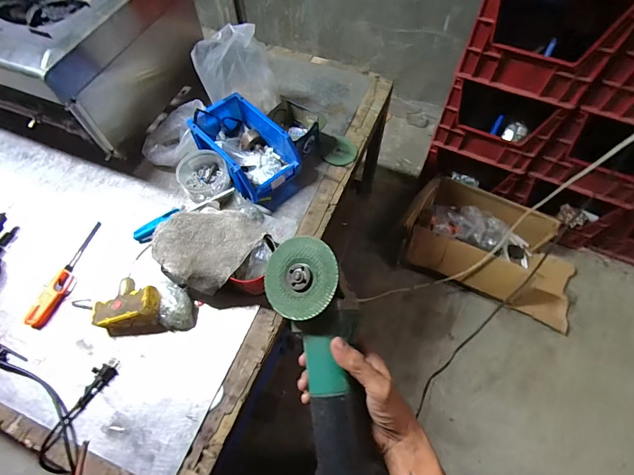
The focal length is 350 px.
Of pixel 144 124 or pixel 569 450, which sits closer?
pixel 144 124

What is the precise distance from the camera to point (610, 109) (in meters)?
1.030

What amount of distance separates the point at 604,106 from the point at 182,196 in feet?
4.003

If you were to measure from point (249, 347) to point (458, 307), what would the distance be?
104.4cm

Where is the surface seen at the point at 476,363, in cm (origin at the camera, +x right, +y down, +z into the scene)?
(61.2, 48.3, 135.6)

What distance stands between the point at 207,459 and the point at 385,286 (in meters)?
1.027

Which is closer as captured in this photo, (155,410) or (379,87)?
(155,410)

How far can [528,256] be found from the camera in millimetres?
1510

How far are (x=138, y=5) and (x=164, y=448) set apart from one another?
0.940m

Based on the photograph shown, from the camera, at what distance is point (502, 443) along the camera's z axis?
1.245 meters

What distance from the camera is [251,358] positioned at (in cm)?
69.0

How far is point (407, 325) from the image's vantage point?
56.93 inches

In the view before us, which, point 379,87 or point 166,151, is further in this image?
point 379,87

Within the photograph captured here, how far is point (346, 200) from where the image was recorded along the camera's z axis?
148.3 cm

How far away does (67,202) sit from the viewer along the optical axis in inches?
33.45

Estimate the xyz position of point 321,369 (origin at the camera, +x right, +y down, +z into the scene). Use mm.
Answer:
(5, 143, 384)

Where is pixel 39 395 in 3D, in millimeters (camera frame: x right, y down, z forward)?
(-520, 296, 661)

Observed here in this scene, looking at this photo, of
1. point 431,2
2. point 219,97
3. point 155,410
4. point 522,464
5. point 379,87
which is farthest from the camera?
point 431,2

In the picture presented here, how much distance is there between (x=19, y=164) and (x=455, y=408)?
1.564m

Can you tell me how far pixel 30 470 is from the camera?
48.19 inches

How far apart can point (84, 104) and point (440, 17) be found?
4.713 feet

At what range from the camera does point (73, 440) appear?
24.56 inches

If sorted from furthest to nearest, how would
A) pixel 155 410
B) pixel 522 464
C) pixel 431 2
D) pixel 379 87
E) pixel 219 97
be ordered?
pixel 431 2, pixel 522 464, pixel 379 87, pixel 219 97, pixel 155 410
